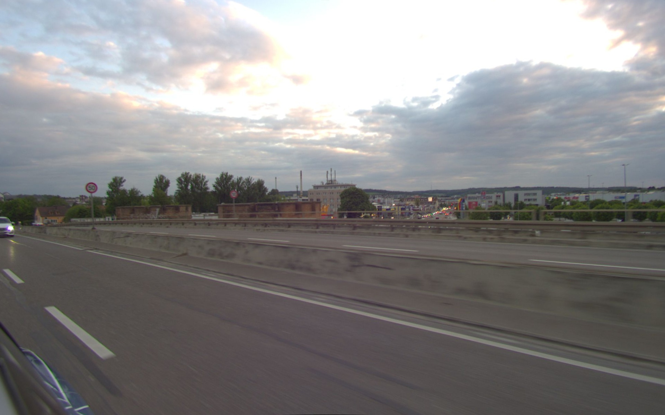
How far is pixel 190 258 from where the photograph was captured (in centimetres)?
1056

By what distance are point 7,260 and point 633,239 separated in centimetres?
2093

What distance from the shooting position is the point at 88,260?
1156 centimetres

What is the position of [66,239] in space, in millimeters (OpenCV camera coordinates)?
(-16291, 2010, 21568)

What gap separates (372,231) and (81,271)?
12.2 meters

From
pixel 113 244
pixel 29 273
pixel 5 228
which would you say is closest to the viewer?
pixel 29 273

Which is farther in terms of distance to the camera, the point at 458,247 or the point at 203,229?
the point at 203,229

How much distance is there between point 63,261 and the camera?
11470 millimetres

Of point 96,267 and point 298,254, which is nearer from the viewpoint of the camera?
point 298,254

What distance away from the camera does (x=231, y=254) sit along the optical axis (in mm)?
9344

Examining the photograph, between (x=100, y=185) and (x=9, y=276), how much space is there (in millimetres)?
12136

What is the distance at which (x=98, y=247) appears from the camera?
15.8 meters

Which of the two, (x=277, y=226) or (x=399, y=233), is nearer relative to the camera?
(x=399, y=233)

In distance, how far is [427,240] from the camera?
1458cm

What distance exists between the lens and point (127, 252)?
43.0 feet

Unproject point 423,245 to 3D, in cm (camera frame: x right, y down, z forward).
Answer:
(350, 137, 1255)

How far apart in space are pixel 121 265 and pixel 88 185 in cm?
1190

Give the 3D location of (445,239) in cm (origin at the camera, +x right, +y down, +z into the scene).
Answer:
(492, 135, 1439)

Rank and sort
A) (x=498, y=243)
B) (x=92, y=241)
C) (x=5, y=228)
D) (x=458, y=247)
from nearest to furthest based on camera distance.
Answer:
(x=458, y=247), (x=498, y=243), (x=92, y=241), (x=5, y=228)

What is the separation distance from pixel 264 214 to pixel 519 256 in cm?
1729

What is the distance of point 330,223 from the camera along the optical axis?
1929 centimetres

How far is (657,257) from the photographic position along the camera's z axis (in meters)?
8.65

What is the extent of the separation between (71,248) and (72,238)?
18.1ft
